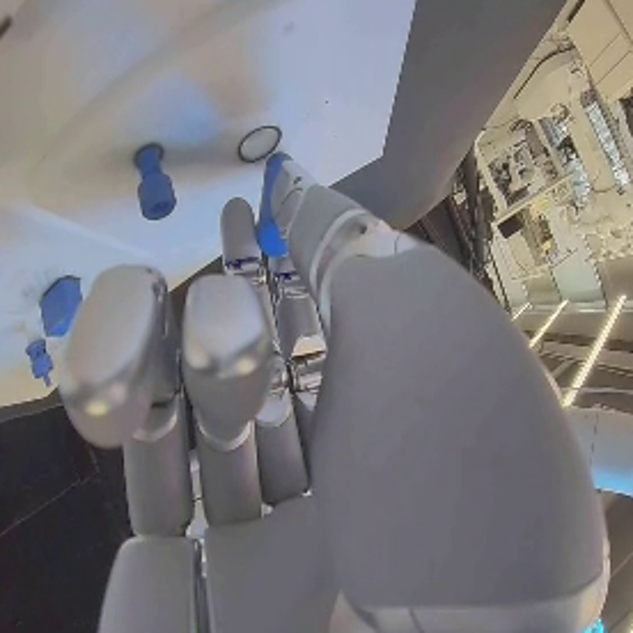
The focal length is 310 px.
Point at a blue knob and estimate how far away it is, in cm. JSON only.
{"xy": [154, 191], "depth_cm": 9.1}
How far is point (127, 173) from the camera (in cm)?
9.6
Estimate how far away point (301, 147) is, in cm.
16.7
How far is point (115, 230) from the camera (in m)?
0.118
